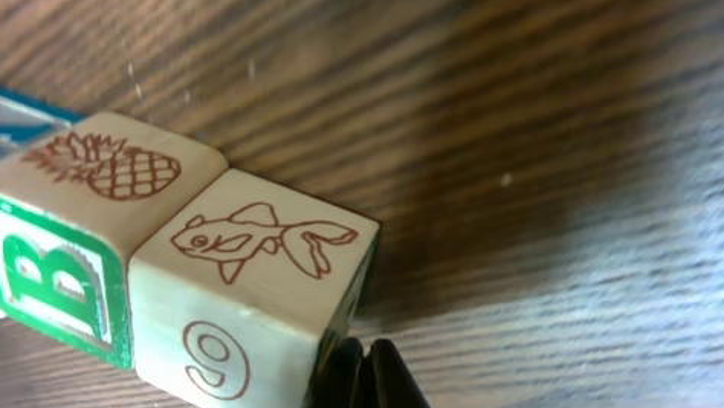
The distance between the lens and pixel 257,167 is 3.7 in.
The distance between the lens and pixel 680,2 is 2.3 in.
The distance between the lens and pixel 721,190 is 2.7 in.
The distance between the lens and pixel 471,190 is 3.2 in.
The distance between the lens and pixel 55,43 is 3.7 in.
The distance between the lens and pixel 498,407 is 4.1 in.
